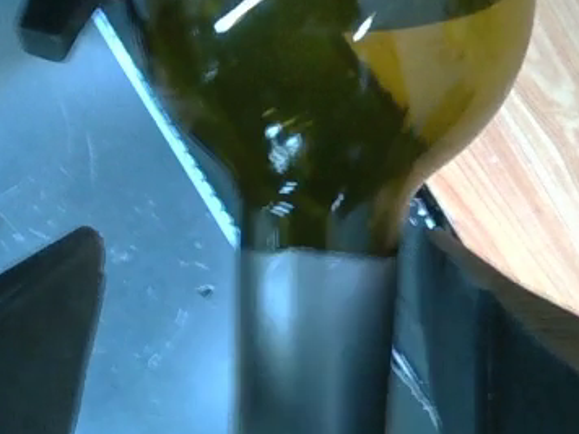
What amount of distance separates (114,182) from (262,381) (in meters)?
0.394

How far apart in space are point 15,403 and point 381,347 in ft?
0.183

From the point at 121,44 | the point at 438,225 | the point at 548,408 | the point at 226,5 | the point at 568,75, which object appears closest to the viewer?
the point at 548,408

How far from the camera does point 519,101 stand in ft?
1.061

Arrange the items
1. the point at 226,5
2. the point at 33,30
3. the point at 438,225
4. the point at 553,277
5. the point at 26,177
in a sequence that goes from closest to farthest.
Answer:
the point at 226,5 < the point at 33,30 < the point at 553,277 < the point at 438,225 < the point at 26,177

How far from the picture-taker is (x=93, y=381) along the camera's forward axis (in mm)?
581

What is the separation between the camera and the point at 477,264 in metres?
0.118

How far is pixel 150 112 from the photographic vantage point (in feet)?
1.463

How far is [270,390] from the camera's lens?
114 mm

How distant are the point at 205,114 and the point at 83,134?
40.0cm

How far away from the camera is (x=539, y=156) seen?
0.328m

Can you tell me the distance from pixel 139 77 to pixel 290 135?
354 millimetres

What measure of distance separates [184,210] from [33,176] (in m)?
0.151

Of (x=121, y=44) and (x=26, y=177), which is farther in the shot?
(x=26, y=177)

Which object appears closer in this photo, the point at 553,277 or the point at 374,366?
the point at 374,366

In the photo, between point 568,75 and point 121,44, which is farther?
point 121,44

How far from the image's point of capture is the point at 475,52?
0.107 m

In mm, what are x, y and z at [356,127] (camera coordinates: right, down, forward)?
(10, -14, 105)

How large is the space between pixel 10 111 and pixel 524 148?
1.245ft

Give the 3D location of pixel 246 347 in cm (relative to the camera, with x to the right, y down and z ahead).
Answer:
(-0.7, 2.1, 11.7)

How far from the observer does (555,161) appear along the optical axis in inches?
12.80

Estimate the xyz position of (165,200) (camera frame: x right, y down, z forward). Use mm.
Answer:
(-83, -12, 467)

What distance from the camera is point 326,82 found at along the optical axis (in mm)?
104
